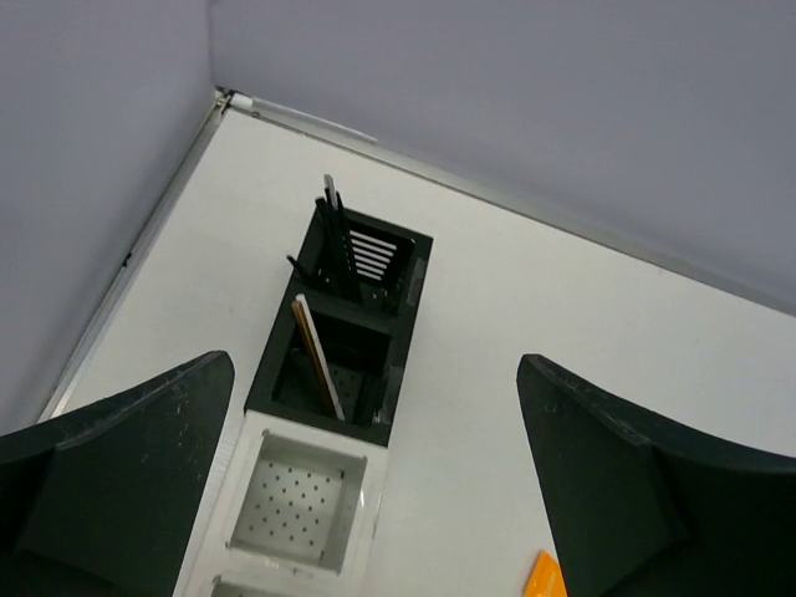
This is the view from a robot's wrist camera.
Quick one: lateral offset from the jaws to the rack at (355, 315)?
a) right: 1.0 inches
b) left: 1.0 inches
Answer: b
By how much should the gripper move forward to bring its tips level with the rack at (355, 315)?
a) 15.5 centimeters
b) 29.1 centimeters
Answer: a
